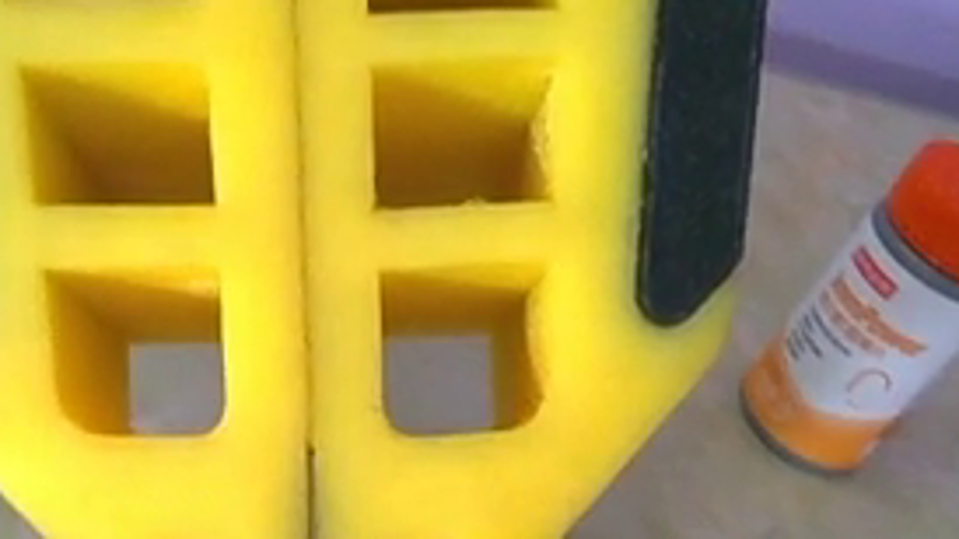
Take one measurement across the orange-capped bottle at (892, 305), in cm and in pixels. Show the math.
Physical span: about 4.7 cm
Opposite edges: (839, 256), (949, 358)
Span in pixels = sqrt((949 - 839)^2 + (358 - 256)^2) = 150 px
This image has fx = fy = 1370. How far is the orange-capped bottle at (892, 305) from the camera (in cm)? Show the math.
Distance from the camera = focal length * physical span / span in pixels = 1370 * 4.7 / 150 = 42.9 cm
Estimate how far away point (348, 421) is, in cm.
8.1
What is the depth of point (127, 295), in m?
0.081
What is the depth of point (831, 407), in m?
0.455
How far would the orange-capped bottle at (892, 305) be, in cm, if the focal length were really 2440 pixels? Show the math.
Distance from the camera = focal length * physical span / span in pixels = 2440 * 4.7 / 150 = 76.5 cm
